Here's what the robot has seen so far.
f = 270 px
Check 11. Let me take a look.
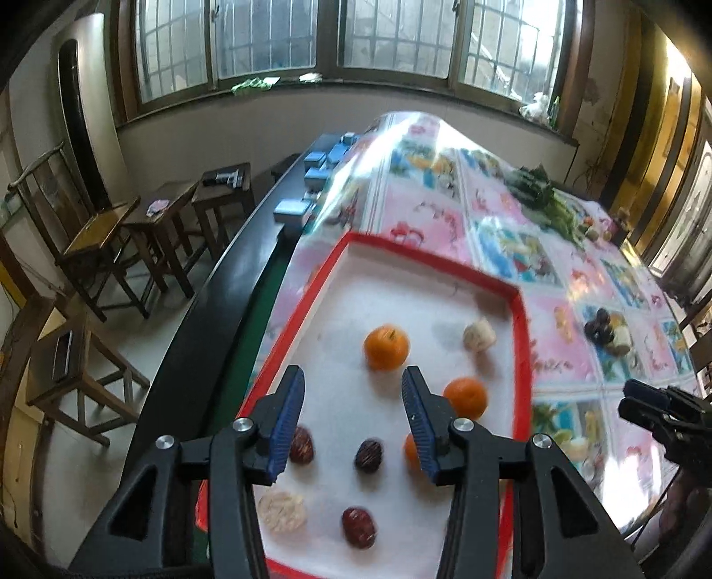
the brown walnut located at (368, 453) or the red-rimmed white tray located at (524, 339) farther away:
the red-rimmed white tray
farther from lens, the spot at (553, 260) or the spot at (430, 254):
the spot at (553, 260)
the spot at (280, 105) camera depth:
41 in
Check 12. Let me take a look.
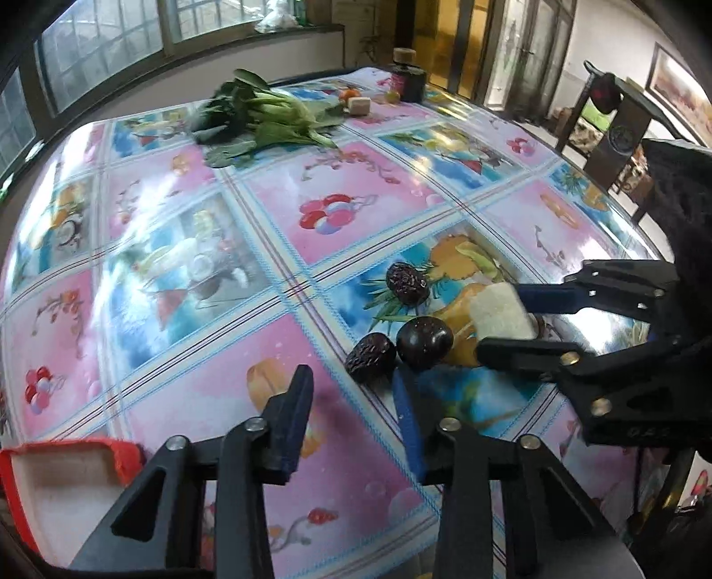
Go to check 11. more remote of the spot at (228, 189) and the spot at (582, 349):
the spot at (228, 189)
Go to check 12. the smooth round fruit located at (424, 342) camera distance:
5 in
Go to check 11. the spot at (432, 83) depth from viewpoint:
39 in
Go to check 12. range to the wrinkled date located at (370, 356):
5 in
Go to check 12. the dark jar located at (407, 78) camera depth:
12 in
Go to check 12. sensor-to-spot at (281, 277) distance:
6 in
